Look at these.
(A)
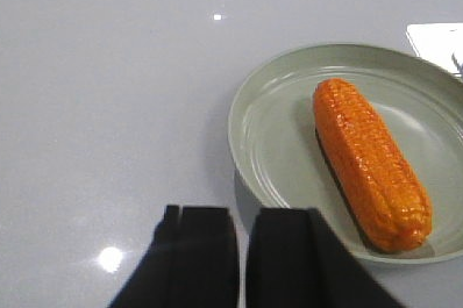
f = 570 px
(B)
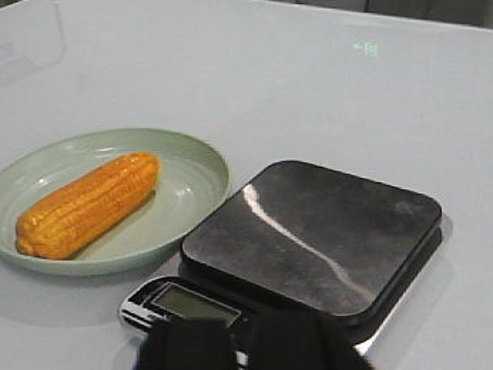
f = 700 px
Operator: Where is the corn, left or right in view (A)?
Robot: Right.
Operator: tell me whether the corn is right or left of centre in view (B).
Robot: Left.
